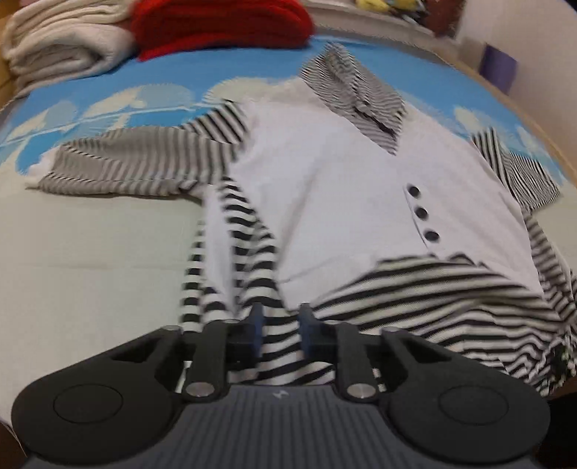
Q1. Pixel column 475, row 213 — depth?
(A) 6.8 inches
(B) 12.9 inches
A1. B

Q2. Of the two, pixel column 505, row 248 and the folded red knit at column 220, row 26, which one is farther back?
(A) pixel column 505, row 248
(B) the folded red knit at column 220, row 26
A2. B

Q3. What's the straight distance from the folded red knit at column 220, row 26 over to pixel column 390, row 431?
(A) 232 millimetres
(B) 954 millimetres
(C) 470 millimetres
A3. B

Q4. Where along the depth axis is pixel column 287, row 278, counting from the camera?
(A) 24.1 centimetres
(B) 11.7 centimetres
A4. A

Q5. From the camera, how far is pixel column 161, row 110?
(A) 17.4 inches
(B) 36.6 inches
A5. A

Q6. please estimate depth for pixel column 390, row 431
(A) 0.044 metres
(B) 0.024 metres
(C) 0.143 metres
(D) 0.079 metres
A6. A

